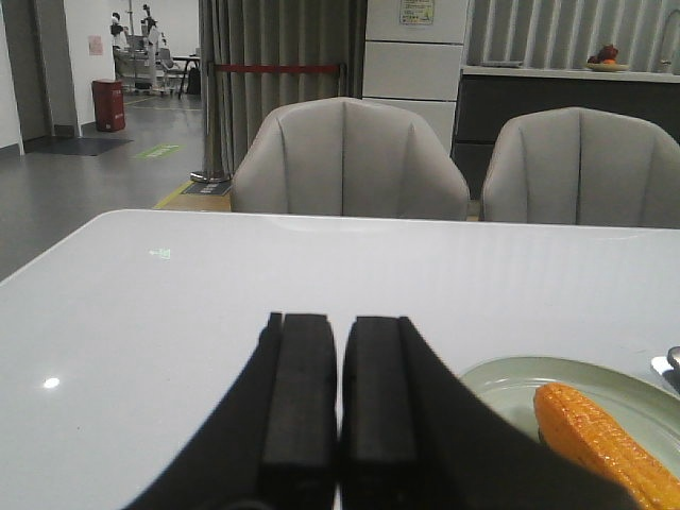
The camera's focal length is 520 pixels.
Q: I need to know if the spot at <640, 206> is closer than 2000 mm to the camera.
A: Yep.
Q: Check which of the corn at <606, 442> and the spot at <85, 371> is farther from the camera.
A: My answer is the spot at <85, 371>.
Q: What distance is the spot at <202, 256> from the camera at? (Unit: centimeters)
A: Close to 69.8 cm.
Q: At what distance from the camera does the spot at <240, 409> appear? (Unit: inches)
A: Depth: 3.2 in.
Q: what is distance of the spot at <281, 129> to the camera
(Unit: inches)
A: It's 43.4 in away.
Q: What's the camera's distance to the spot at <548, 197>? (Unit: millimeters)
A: I'd estimate 1158 mm.
